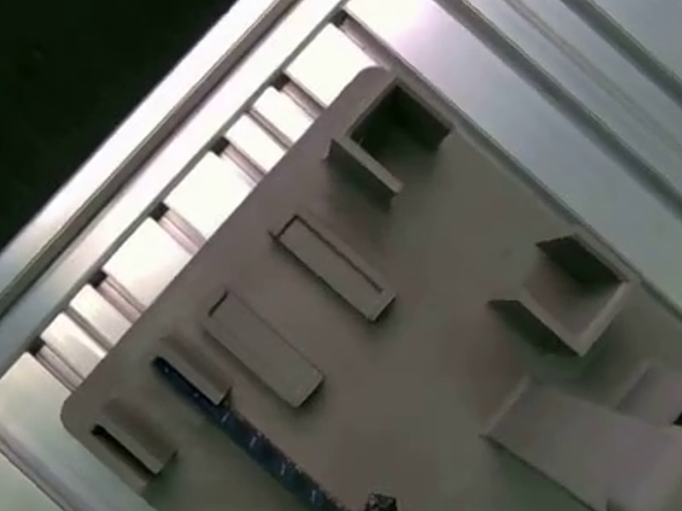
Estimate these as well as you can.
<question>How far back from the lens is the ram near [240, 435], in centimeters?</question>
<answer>26.9 centimeters.</answer>
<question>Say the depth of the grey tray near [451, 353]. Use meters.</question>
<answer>0.296 meters.</answer>
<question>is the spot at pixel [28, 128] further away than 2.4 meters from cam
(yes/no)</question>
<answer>No.</answer>
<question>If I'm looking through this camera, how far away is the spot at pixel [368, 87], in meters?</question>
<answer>0.303 meters.</answer>
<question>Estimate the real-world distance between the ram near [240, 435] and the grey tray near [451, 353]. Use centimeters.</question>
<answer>9.6 centimeters.</answer>
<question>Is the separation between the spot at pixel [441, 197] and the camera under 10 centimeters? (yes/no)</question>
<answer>No.</answer>
